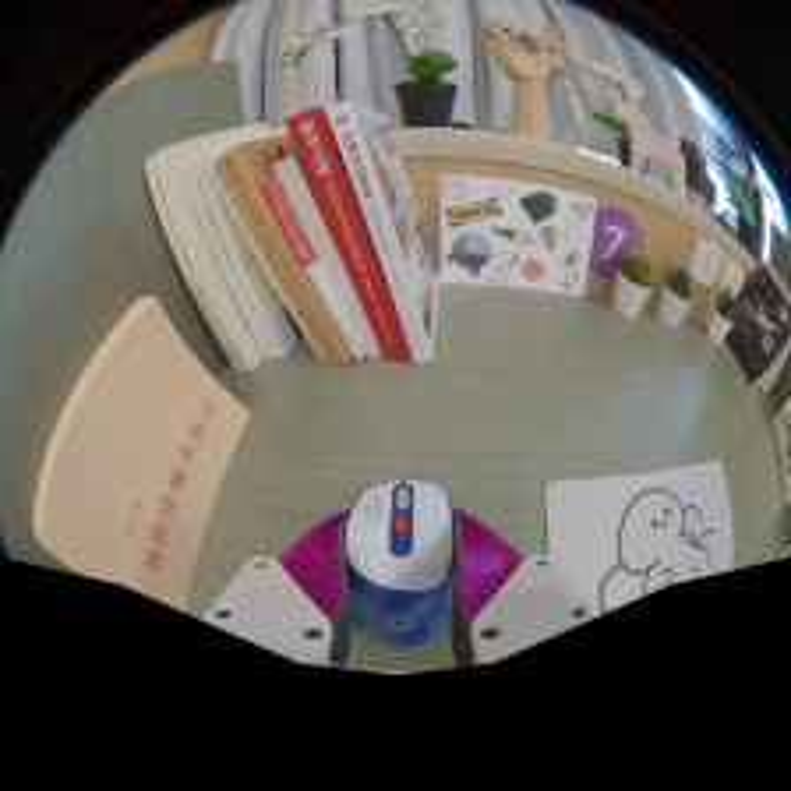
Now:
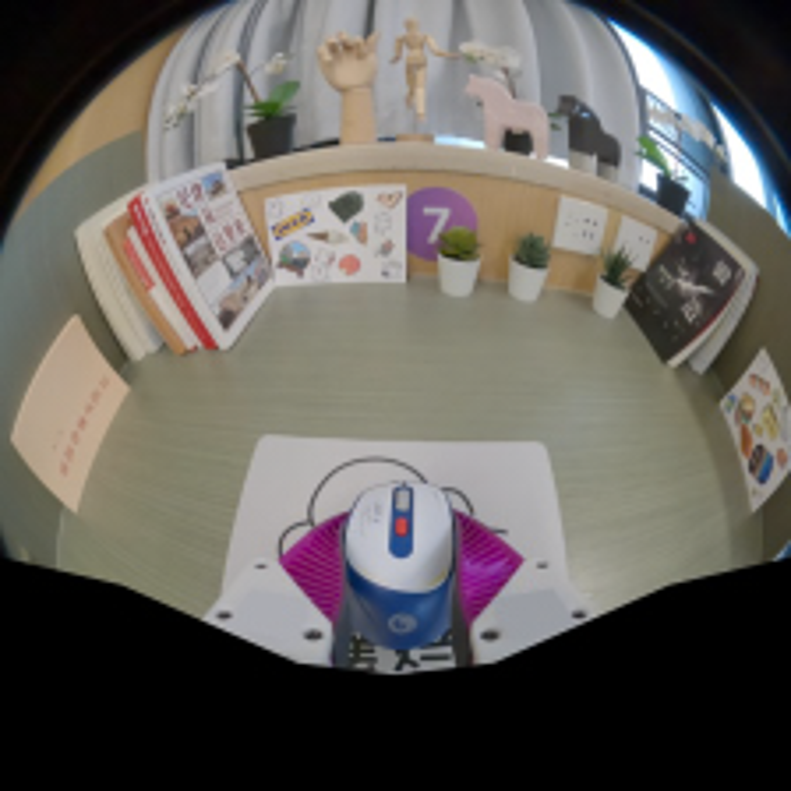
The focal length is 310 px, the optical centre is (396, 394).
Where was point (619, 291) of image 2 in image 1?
[726, 322]
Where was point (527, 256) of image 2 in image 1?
[683, 287]
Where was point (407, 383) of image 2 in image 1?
[643, 412]
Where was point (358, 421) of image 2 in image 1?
[625, 455]
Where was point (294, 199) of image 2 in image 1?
[480, 184]
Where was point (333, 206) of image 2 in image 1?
[524, 202]
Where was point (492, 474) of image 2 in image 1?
[706, 490]
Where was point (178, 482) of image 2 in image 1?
hidden
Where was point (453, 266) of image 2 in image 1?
[632, 288]
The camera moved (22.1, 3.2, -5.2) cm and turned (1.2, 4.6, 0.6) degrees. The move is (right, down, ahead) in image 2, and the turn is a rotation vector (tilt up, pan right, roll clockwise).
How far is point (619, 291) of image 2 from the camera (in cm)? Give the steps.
In image 1: (726, 322)
Lens distortion: too large to triangulate
Depth by eye: about 35.6 cm
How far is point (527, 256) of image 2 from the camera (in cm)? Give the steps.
In image 1: (683, 287)
Lens distortion: too large to triangulate
Depth by eye: about 37.6 cm
